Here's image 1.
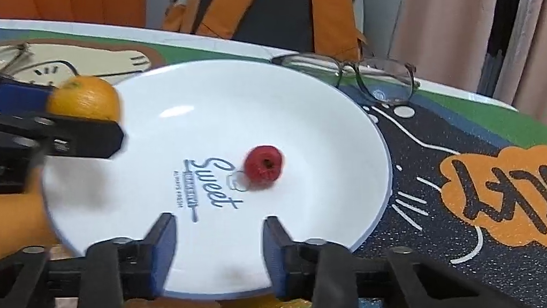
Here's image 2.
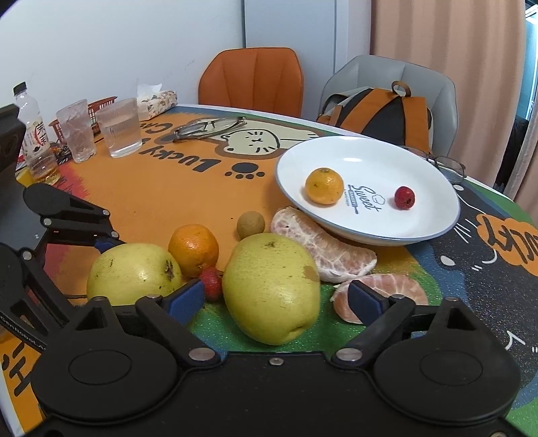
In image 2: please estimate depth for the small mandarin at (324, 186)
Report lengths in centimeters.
24.4 centimetres
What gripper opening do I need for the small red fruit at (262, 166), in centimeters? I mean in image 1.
2.4 centimetres
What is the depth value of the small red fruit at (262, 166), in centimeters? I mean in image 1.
24.2 centimetres
